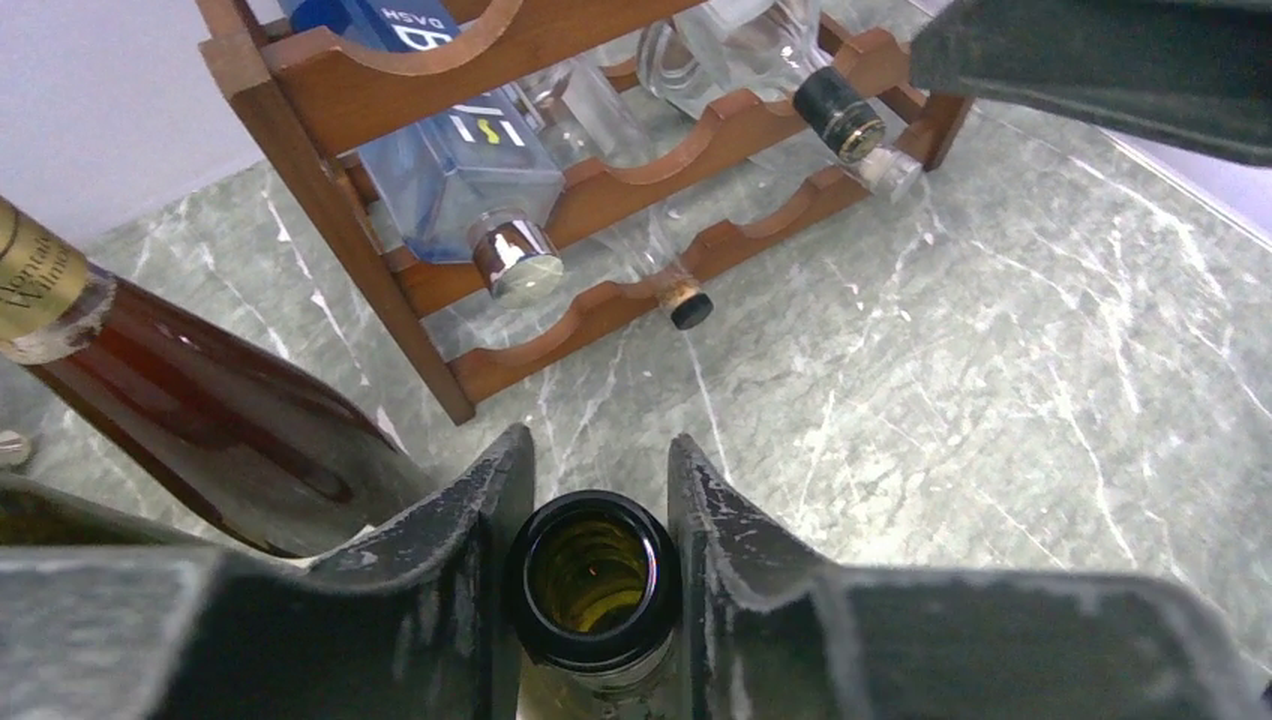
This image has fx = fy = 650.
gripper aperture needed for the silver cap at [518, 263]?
3.2 centimeters.

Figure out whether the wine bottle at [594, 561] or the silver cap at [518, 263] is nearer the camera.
The wine bottle.

